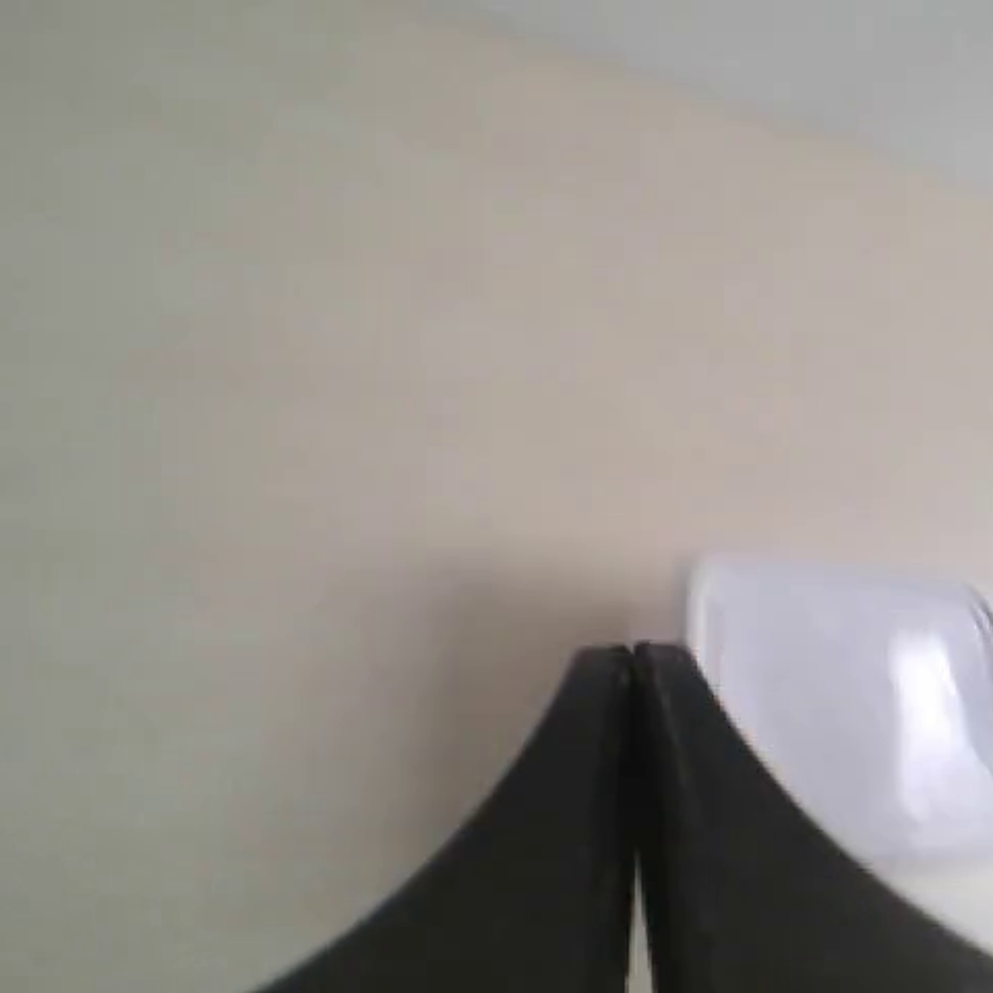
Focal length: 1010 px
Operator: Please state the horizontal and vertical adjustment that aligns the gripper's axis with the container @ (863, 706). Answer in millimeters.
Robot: 121 millimeters to the right, 231 millimeters down.
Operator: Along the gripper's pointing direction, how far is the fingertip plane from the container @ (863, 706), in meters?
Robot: 0.338 meters.
